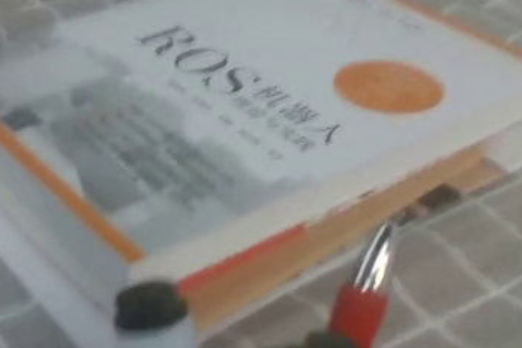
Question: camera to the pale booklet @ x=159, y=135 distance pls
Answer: approx. 39.9 centimetres

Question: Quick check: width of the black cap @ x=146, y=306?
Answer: approx. 1.4 centimetres

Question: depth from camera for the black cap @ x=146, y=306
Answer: approx. 18.1 centimetres

